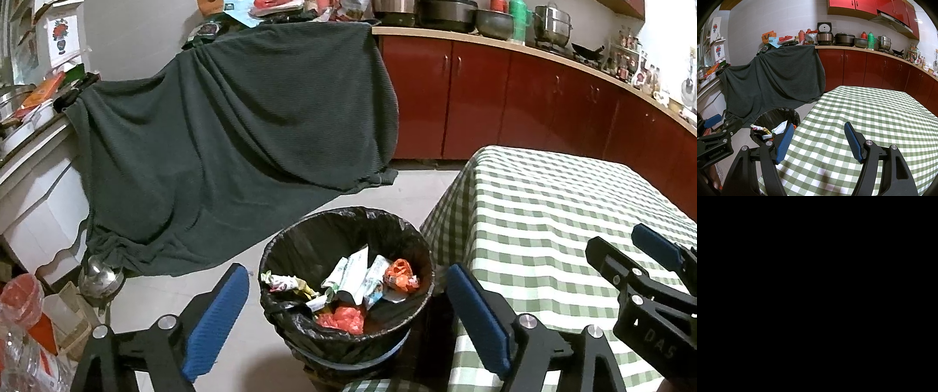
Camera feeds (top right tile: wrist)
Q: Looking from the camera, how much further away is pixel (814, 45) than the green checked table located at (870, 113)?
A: 0.778 meters
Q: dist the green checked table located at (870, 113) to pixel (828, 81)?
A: 1.106 meters
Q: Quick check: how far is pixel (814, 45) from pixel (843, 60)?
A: 0.448 meters
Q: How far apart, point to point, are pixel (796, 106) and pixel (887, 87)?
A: 1.554 meters
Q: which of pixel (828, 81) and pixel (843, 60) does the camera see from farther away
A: pixel (828, 81)
